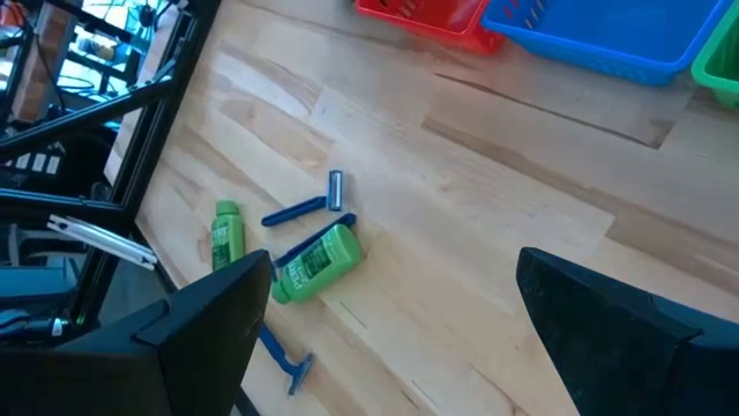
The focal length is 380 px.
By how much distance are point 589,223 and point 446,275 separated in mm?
100

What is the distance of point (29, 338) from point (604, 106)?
812mm

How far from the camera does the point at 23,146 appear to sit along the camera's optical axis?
0.453 meters

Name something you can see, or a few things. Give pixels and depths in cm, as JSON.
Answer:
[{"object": "razors", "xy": [303, 208], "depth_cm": 36.5}, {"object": "table", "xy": [463, 231], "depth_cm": 27.5}]

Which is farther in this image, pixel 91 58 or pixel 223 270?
pixel 91 58

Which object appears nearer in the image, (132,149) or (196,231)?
(196,231)

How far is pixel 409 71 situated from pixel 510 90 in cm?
9.2

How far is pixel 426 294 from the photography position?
28.5cm

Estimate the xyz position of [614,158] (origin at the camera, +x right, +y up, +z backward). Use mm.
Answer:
(150, 30, -226)

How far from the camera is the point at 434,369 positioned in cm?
27.3

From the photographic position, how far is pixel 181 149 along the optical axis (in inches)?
21.01

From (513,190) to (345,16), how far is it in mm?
249

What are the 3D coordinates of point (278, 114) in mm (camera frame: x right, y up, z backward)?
(-98, 103, -417)

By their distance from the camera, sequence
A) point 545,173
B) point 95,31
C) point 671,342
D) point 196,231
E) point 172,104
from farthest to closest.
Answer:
point 95,31
point 172,104
point 196,231
point 545,173
point 671,342

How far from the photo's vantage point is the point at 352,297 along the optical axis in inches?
12.74

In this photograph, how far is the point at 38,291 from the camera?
2451mm

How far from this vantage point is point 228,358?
0.264 feet

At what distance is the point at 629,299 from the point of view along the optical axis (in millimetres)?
73
